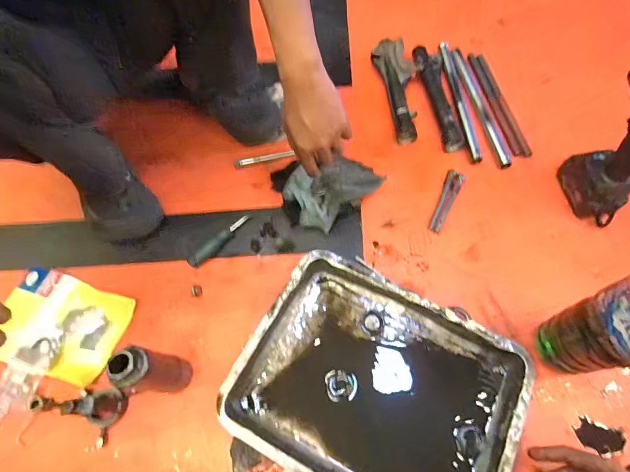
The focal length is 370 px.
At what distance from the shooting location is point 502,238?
0.64 m

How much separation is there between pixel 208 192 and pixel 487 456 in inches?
26.14

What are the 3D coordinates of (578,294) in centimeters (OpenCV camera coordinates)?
(43.3, 9.6, 56.1)

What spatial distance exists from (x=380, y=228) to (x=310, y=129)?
264 millimetres

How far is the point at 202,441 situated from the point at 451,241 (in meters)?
0.51

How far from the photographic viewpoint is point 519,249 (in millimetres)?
625

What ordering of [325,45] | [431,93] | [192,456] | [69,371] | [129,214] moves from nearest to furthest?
[192,456] → [69,371] → [129,214] → [431,93] → [325,45]

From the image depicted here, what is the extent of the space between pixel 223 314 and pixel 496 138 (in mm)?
637

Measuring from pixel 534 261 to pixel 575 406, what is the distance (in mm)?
232

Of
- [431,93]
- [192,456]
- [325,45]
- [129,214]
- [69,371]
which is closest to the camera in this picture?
[192,456]

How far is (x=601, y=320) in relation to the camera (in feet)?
1.29

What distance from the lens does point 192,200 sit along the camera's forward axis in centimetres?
76.5

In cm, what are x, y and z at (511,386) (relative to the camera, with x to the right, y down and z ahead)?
(28.3, 21.7, 50.1)

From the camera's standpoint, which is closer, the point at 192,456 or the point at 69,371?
the point at 192,456

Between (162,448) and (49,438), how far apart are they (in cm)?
17.5

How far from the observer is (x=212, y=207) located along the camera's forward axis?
74.9 cm

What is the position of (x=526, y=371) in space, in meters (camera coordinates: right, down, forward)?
(0.307, 0.196, 0.503)

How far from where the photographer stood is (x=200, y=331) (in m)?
0.64

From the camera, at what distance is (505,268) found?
615 millimetres

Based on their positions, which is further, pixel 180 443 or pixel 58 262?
pixel 58 262

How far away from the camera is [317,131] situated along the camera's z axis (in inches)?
18.98

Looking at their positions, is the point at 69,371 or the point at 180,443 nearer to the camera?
the point at 180,443

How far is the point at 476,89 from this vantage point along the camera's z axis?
2.640 feet
